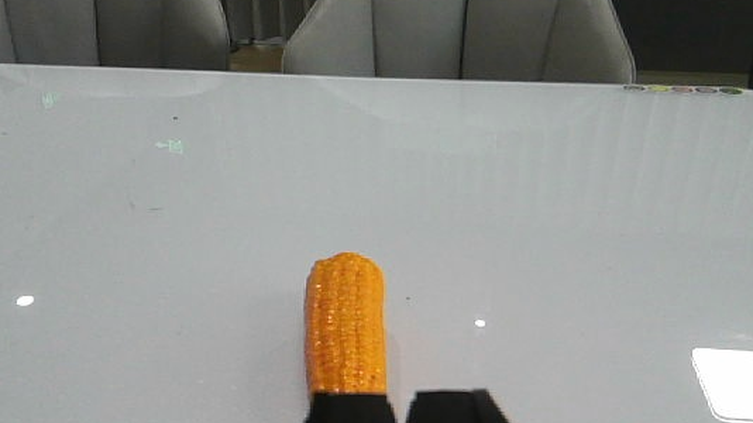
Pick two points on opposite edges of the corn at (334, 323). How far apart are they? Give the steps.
True size ≈ 4.2 cm
Edges: (305, 323), (385, 323)
Size in the image = 385 - 305 = 80 px
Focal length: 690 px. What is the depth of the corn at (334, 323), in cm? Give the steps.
Depth = focal length × true size / size in the image = 690 × 4.2 / 80 = 36.2 cm
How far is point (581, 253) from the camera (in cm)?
49.8
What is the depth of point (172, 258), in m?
0.488
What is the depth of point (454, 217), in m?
0.545
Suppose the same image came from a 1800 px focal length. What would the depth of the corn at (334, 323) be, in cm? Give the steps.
Depth = focal length × true size / size in the image = 1800 × 4.2 / 80 = 94.5 cm
